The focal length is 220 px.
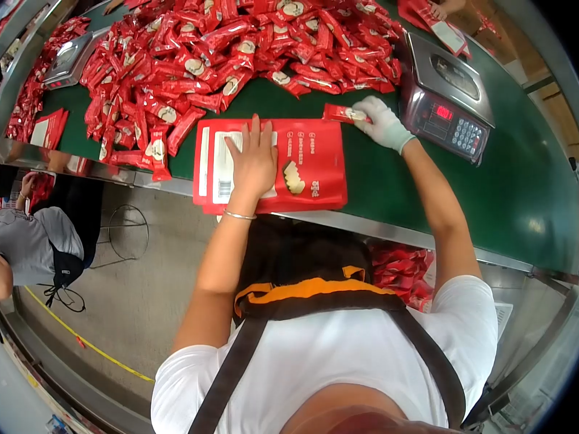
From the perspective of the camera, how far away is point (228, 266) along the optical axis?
37.4 cm

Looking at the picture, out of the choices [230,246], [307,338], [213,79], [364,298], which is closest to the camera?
[307,338]

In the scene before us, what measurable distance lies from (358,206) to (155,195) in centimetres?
112.3

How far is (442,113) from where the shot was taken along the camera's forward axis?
1.451 feet

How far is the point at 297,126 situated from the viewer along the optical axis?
46.1cm

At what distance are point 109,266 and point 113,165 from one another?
1.000 meters

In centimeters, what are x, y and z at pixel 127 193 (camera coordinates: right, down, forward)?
(-101.8, -15.0, 113.1)

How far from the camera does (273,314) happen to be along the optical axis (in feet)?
0.861

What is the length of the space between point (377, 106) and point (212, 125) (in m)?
0.370

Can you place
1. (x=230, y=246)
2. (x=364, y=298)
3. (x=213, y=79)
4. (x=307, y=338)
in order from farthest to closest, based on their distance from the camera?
(x=213, y=79) → (x=230, y=246) → (x=364, y=298) → (x=307, y=338)

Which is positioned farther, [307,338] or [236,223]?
[236,223]

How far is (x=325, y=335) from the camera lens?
223mm

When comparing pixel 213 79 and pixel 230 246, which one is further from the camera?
pixel 213 79

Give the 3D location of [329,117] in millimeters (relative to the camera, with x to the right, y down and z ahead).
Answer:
(95, -227, 469)

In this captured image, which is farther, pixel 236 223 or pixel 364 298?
pixel 236 223

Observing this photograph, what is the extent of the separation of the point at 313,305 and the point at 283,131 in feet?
1.175

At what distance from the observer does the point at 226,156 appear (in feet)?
1.509

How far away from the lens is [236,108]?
0.500 metres

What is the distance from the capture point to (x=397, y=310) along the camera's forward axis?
234mm

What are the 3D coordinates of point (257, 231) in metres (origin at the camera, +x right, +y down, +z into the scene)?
(-0.083, 0.039, 0.586)

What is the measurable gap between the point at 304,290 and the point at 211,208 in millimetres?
284

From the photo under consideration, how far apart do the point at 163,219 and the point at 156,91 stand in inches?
35.02

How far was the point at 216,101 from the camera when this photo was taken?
47.5 centimetres
